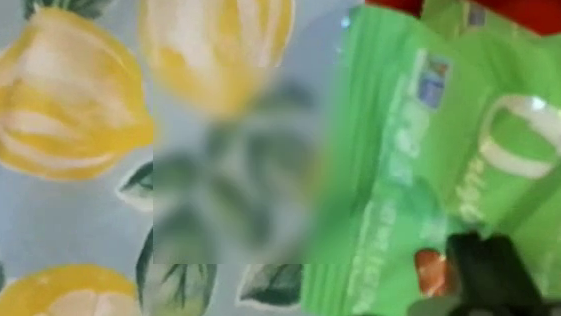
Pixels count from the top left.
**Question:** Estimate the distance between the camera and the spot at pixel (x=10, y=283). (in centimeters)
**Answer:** 30.2

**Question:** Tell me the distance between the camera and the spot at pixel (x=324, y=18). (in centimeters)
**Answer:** 31.1

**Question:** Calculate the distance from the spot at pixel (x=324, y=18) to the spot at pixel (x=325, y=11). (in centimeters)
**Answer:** 0.3

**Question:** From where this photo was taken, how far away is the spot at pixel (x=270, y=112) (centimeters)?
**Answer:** 30.5

